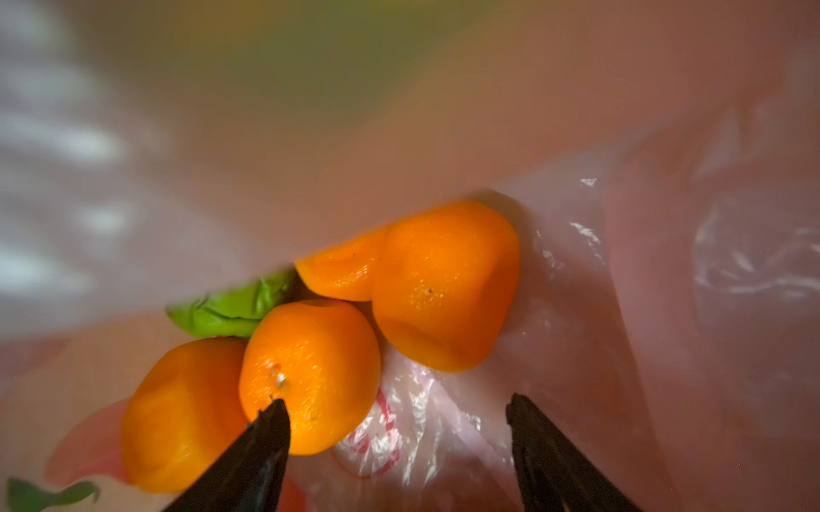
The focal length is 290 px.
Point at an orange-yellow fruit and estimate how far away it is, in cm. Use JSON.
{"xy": [311, 363], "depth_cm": 13.7}
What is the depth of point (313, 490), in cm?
17.0
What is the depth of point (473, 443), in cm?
15.3
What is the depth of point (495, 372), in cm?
15.9
